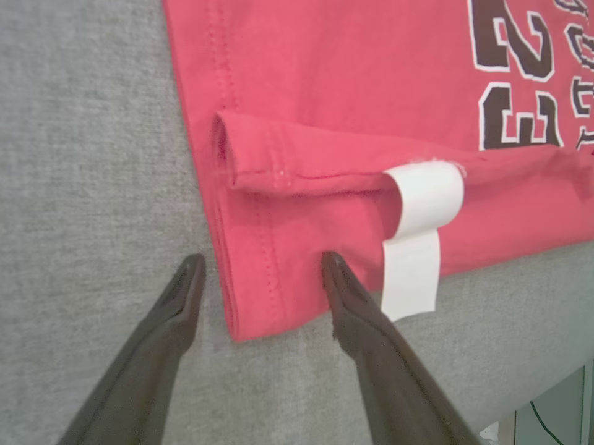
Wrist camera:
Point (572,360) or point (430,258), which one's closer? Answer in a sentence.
In the comparison between point (430,258) and point (572,360), the closer to the camera is point (430,258).
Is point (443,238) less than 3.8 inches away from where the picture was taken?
nope
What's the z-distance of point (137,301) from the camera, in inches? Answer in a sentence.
The distance between the camera and point (137,301) comes out to 3.4 inches.
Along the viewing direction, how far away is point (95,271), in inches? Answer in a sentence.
Looking through the camera, point (95,271) is about 3.1 inches away.
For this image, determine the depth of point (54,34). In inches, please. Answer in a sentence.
Point (54,34) appears at a camera distance of 2.9 inches.
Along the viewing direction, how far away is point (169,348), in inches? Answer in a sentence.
The camera is separated from point (169,348) by 2.8 inches.
